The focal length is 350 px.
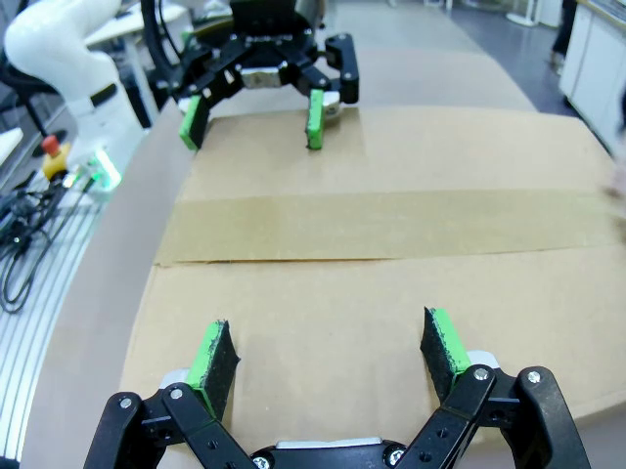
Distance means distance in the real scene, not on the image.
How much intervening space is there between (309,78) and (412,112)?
86mm

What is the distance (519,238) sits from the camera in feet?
0.574

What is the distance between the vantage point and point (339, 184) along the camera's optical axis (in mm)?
208

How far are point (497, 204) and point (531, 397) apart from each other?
14.0 cm

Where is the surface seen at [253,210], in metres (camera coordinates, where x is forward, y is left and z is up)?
(0.200, 0.034, 0.018)

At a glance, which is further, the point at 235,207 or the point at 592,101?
the point at 592,101

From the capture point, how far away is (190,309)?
0.163 metres

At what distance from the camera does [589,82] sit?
1480mm

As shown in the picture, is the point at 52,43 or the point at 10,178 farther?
the point at 10,178

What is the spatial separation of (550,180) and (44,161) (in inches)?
34.78

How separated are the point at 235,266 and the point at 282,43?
18.9cm

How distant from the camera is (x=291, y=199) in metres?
0.203

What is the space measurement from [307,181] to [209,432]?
16.0 centimetres

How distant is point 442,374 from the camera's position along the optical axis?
0.111 metres

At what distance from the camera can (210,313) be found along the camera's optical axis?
0.530 feet

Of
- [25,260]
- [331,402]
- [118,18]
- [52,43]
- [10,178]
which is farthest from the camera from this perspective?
[10,178]

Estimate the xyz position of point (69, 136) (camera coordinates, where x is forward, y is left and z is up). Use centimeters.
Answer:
(207.2, 176.4, 76.1)

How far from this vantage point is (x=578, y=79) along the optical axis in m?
1.577

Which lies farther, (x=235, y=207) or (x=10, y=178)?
(x=10, y=178)

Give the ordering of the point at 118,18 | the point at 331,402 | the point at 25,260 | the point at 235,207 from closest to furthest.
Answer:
the point at 331,402 → the point at 235,207 → the point at 25,260 → the point at 118,18

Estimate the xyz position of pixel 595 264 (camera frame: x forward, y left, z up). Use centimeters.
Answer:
(16.0, -16.3, -1.3)

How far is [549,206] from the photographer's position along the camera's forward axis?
18.8 centimetres

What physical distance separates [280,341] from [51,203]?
2.128 ft
